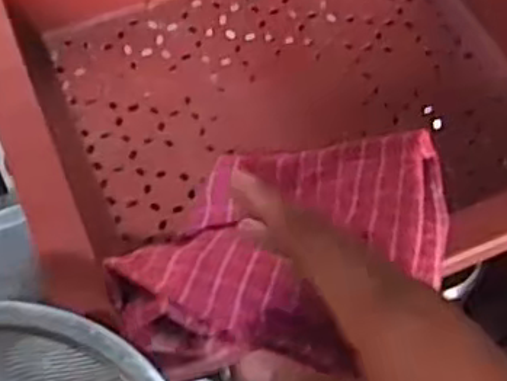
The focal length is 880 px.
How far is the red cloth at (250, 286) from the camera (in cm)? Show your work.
Edges: (106, 275), (448, 228)
Physical size ≈ 18.7 cm
Size in pixels = √((448 - 106)² + (275 - 228)²) = 345 px
Depth = focal length × physical size / size in pixels = 880 × 18.7 / 345 = 47.7 cm
